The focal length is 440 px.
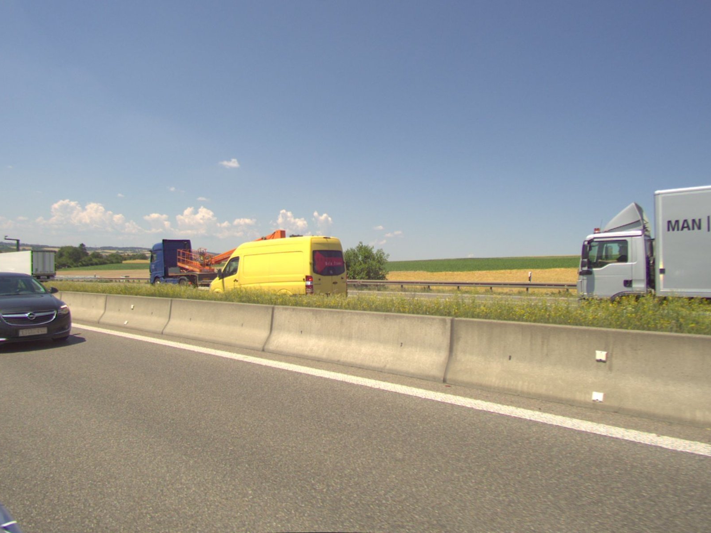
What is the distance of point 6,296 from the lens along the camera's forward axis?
10799 millimetres

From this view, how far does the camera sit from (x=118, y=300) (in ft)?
38.3

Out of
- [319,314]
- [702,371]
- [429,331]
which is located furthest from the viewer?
[319,314]

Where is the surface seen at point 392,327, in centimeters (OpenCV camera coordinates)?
(52, 85, 641)

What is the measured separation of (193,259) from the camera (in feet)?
104

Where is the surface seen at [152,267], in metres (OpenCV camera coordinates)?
(-16.12, 0.09, 34.12)

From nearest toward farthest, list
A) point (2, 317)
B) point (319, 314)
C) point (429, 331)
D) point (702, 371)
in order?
1. point (702, 371)
2. point (429, 331)
3. point (319, 314)
4. point (2, 317)

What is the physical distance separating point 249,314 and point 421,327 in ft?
12.1

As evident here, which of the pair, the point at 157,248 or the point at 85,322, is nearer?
the point at 85,322

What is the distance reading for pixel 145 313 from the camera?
35.1 ft

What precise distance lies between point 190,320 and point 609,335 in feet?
25.6

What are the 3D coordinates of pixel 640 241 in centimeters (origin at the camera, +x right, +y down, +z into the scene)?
(721, -61, 1184)

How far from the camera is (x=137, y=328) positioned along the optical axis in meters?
10.6

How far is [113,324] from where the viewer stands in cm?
1136

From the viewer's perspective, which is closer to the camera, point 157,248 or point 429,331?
point 429,331

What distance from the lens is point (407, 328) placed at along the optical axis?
629 centimetres

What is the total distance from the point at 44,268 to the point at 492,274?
65251 millimetres

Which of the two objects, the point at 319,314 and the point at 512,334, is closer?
the point at 512,334

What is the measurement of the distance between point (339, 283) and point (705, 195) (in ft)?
29.3

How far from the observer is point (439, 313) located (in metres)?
7.00

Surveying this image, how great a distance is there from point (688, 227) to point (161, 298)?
13032mm

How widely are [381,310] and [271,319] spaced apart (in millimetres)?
2063

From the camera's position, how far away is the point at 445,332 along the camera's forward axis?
597 centimetres
